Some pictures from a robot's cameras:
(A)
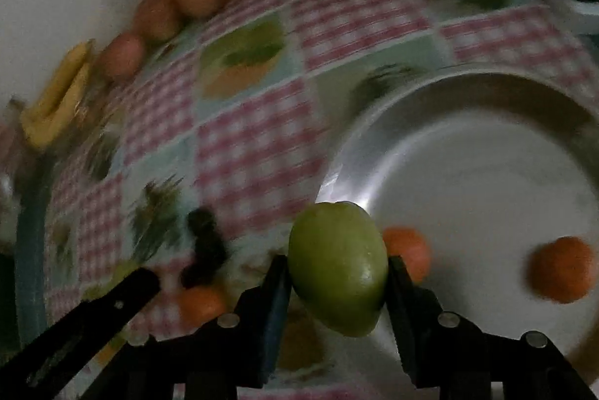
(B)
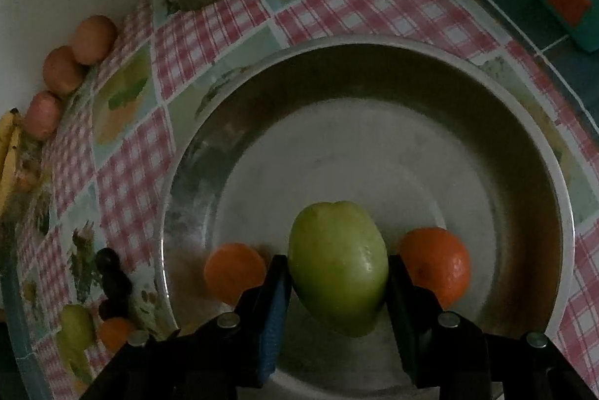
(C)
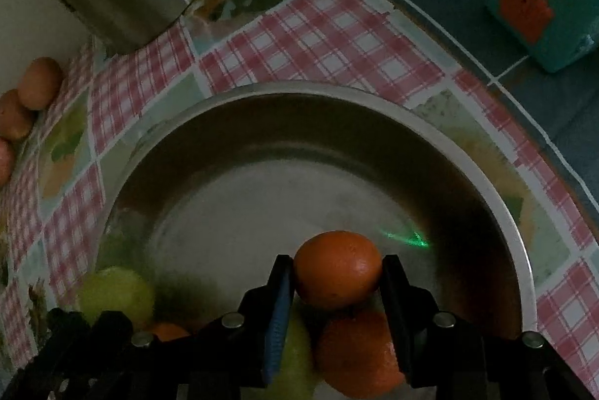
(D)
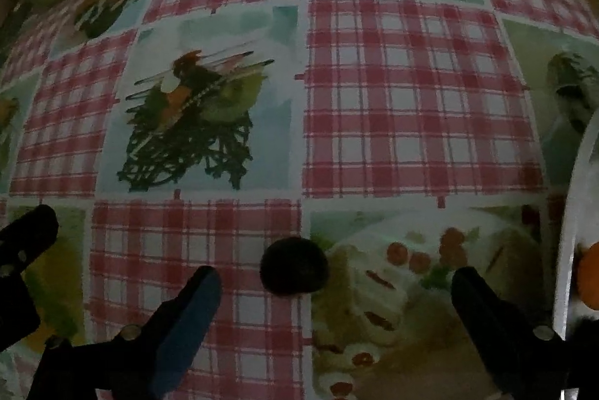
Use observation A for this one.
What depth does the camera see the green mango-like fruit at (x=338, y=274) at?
approximately 98 millimetres
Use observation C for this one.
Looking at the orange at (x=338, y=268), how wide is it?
approximately 33 millimetres
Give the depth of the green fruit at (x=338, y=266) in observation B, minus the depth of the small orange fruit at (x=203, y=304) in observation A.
-88 millimetres
